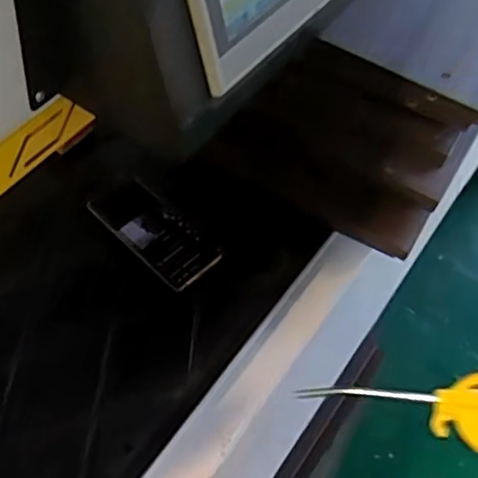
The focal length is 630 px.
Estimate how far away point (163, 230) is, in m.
0.752
